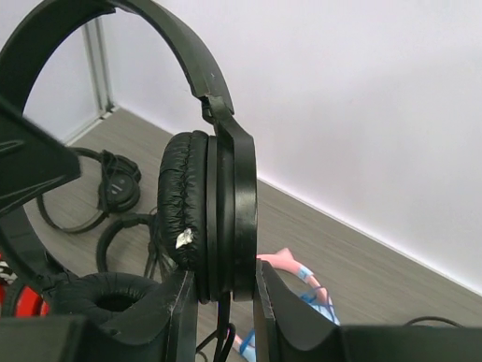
After turning this image 90 degrees to the right, is the headphones at column 119, row 192 in the top or bottom half? top
Using a camera frame where z increases straight out from the lens, is the z value of the headphones at column 119, row 192 larger than that of the earcup at column 181, row 181? yes
If this photo were rotated 90 degrees clockwise, would the headphones at column 119, row 192 end up nearer the top or bottom? top
